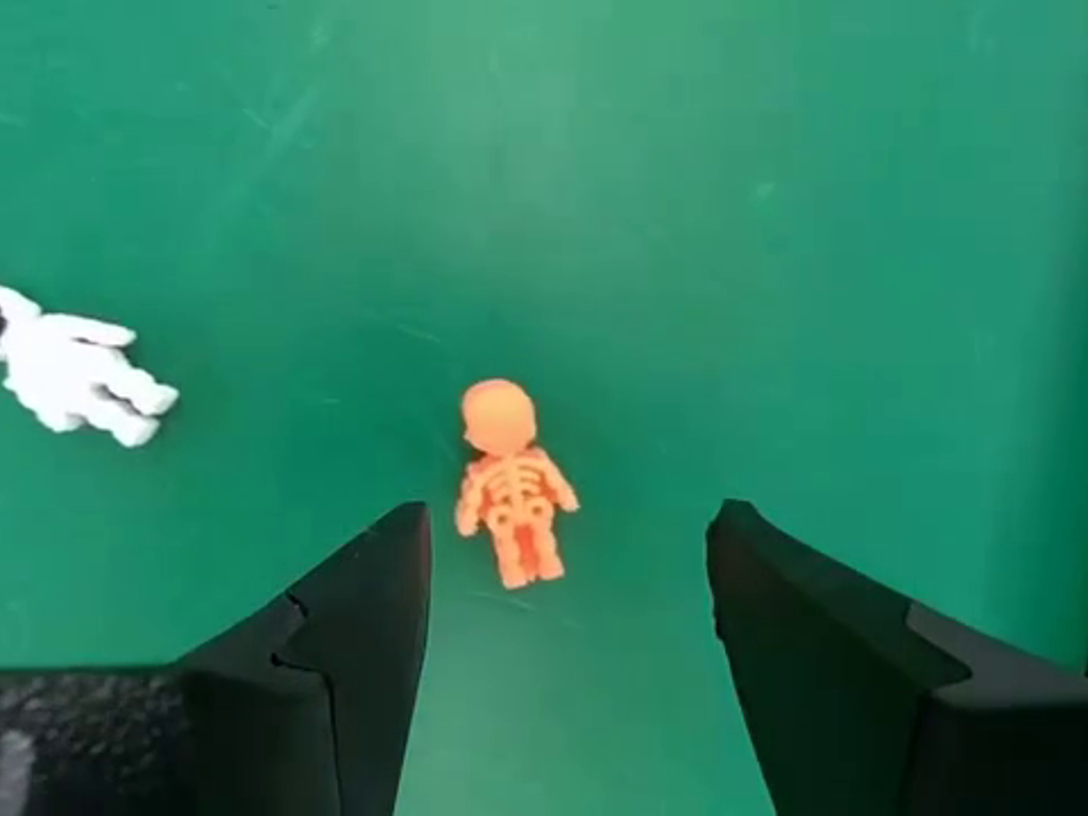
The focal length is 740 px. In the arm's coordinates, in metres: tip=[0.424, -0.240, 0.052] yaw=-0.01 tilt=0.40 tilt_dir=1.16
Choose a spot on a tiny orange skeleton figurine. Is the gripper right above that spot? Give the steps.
Tiny orange skeleton figurine: pixel (508, 481)
Spot straight below the gripper: (539, 509)
Gap right in the image ≈ -0.006 m
Gap up in the image ≈ 0.005 m
Image right, in the arm's axes = (cos(yaw), sin(yaw)) = (cos(-0.01), sin(-0.01)) = (1.000, -0.010)
Image up, in the arm's axes = (-sin(yaw), cos(yaw)) = (0.010, 1.000)
Move = gap right * image right + gap up * image up = -0.006 * (1.000, -0.010) + 0.005 * (0.010, 1.000) = (-0.006, 0.005) m
Target = tip + move = (0.424, -0.240) + (-0.006, 0.005) = (0.418, -0.235) m
Length of the move = sqrt((-0.006)^2 + 0.005^2) = 0.008 m
Lined up (within 0.02 m)? 0.008 < 0.02, so yes
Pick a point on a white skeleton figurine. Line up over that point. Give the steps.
White skeleton figurine: pixel (51, 361)
Spot straight below the gripper: (539, 509)
Gap right in the image ≈ -0.089 m
Gap up in the image ≈ 0.027 m
Image right, in the arm's axes = (cos(yaw), sin(yaw)) = (cos(-0.01), sin(-0.01)) = (1.000, -0.010)
Image up, in the arm's axes = (-sin(yaw), cos(yaw)) = (0.010, 1.000)
Move = gap right * image right + gap up * image up = -0.089 * (1.000, -0.010) + 0.027 * (0.010, 1.000) = (-0.089, 0.028) m
Target = tip + move = (0.424, -0.240) + (-0.089, 0.028) = (0.335, -0.212) m
Length of the move = sqrt((-0.089)^2 + 0.028^2) = 0.093 m
Lined up before the move (within 0.02 m)? 0.093 >= 0.02, so no
